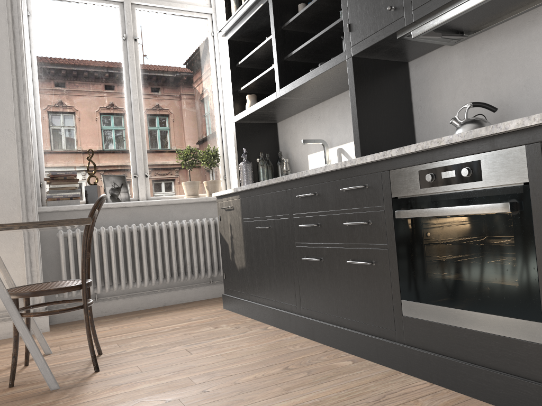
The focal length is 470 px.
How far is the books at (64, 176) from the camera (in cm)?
395.8
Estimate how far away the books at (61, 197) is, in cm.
393.7
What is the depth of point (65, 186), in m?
3.950
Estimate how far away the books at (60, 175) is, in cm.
396.4
